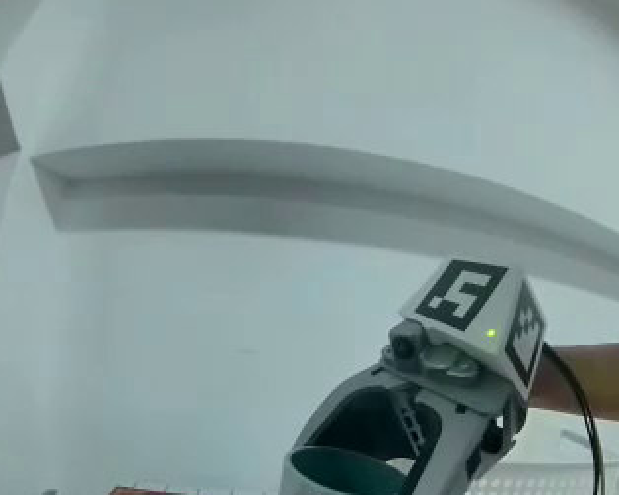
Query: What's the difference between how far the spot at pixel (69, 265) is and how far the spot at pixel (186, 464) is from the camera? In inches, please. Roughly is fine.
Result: about 5 inches
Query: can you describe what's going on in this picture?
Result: a grey gripper with a white marker cube on top is reaching in from the lower right, and there's a round greenish cup-like thing at its jaws. part of someone's arm shows behind it. the background is mostly a pale wall with a long recessed ledge, and a bit of something red peeks in at the bottom.
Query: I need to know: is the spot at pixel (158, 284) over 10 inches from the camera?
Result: yes
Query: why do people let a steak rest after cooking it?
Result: resting helps the meat hold onto its juices when you cut it.
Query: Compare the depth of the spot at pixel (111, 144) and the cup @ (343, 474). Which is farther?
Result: the spot at pixel (111, 144)
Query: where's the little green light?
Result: on the white marker cube
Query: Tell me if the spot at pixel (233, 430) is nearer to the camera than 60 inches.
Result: yes
